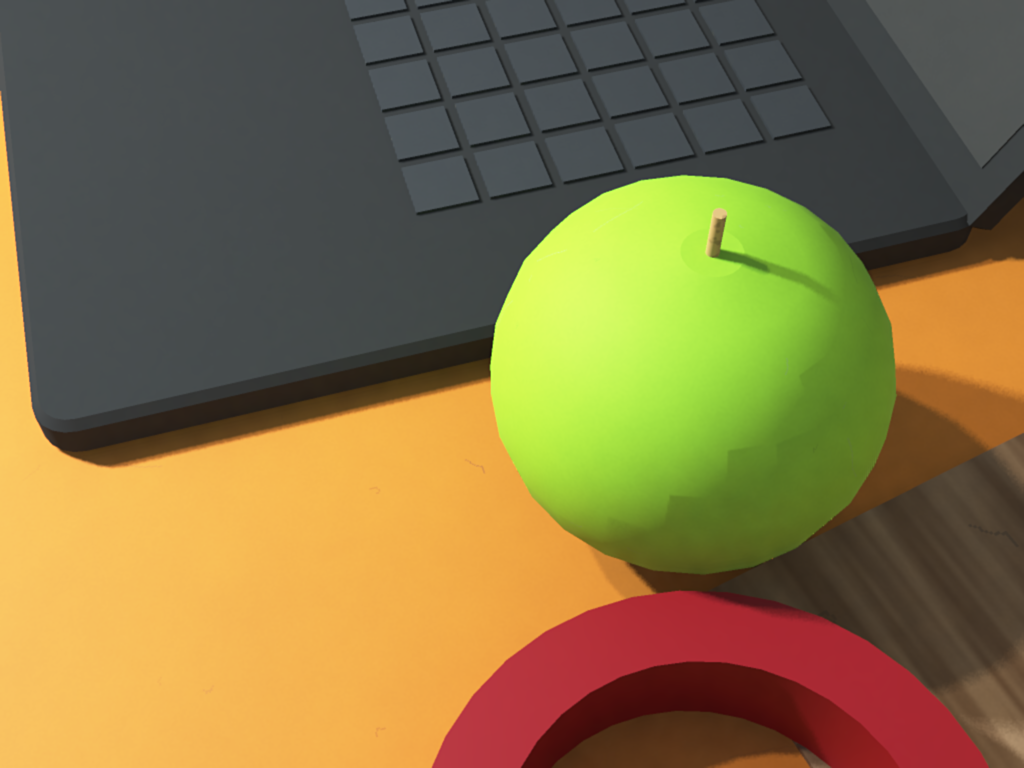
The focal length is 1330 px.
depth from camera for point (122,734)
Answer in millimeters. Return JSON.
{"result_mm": 264}

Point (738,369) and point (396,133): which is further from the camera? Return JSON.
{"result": "point (396,133)"}

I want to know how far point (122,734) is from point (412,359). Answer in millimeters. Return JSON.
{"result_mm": 103}

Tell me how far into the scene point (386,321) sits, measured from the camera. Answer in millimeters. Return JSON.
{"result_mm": 310}

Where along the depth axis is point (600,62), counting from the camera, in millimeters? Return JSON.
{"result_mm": 361}

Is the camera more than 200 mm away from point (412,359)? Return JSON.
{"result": true}

